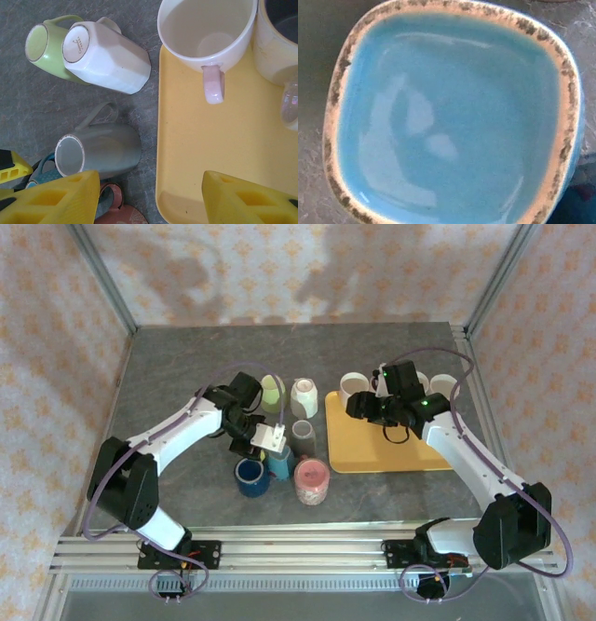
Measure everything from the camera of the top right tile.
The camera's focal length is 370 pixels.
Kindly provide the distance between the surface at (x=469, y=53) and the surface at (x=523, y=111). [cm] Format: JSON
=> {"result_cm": 1.5}
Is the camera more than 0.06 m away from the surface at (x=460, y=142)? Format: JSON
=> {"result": true}
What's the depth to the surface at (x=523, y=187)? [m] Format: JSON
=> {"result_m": 0.070}
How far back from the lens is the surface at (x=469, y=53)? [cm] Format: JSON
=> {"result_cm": 7.2}
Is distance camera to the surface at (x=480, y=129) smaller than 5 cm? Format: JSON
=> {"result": false}
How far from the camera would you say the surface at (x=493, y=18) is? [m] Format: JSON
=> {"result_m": 0.071}
